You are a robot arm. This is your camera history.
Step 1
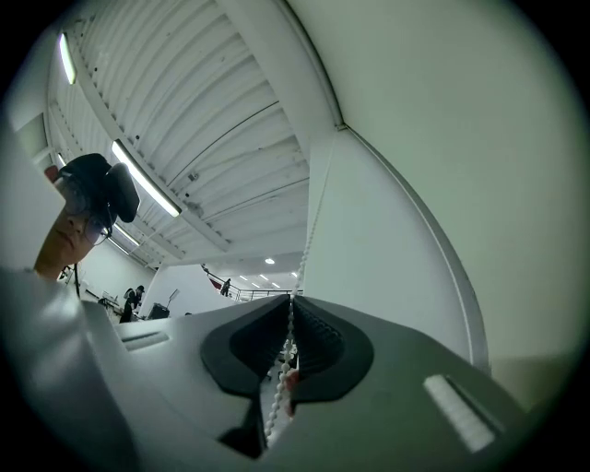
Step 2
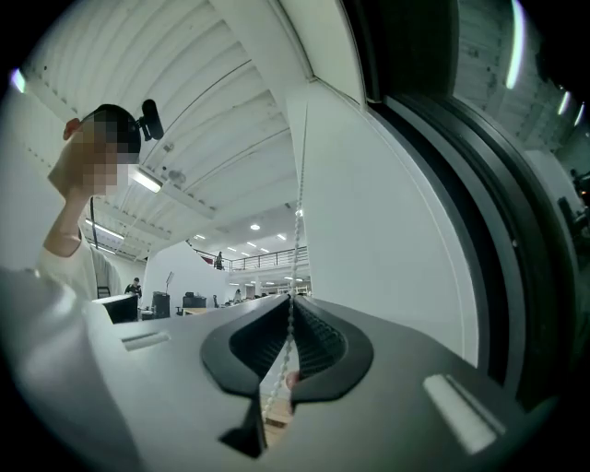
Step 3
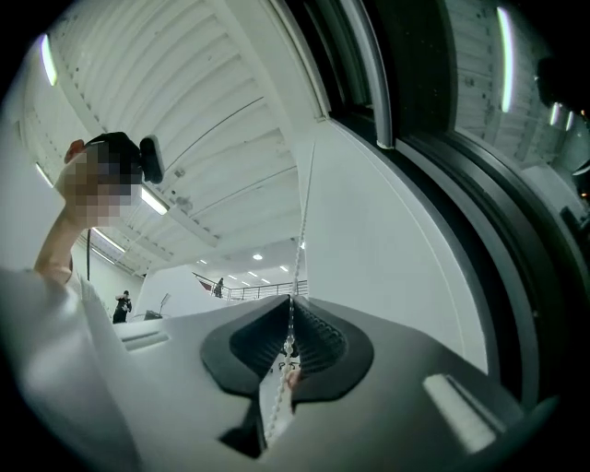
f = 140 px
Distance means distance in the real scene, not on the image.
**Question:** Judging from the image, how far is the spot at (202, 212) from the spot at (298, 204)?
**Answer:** Around 4.5 ft

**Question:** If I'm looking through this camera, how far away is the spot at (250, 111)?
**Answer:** Around 2.9 ft

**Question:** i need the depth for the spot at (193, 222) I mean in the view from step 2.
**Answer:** Around 7.8 ft

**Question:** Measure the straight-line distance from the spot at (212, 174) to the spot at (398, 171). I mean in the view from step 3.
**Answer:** Around 5.4 ft

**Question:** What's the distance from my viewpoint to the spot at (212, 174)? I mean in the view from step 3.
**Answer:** Around 4.4 ft

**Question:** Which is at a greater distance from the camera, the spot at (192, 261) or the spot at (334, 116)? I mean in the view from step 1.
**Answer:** The spot at (192, 261)

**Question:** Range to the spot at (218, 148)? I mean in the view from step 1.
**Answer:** Around 3.6 ft

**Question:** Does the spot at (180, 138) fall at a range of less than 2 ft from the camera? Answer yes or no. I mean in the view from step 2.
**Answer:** No

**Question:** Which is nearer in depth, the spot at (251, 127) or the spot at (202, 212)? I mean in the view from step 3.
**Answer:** The spot at (251, 127)

